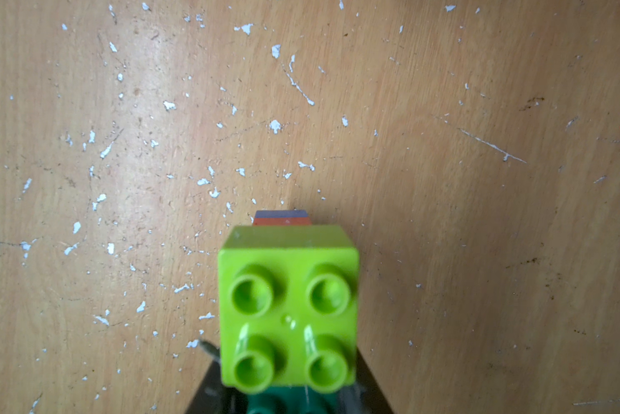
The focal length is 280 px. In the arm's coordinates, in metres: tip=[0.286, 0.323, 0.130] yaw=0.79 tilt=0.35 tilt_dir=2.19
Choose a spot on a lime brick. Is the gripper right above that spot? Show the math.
Lime brick: pixel (287, 307)
Where the gripper would land: (270, 237)
Offset right in the picture ≈ 0.000 m
Offset up in the picture ≈ 0.030 m (measured parallel to the ground, though from here the point appears below the landing spot)
Picture right, in the arm's axes = (cos(yaw), sin(yaw)) = (cos(0.79), sin(0.79)) = (0.704, 0.710)
Picture up, in the arm's axes = (-sin(yaw), cos(yaw)) = (-0.710, 0.704)
Move = offset right × picture right + offset up × picture up = 0.000 × (0.704, 0.710) + 0.030 × (-0.710, 0.704) = (-0.021, 0.021) m
New position = tip + move = (0.286, 0.323) + (-0.021, 0.021) = (0.265, 0.344) m
Distance to move = √((-0.021)² + 0.021²) = 0.030 m
Lined up (within 0.02 m)? 0.030 ≥ 0.02, so no
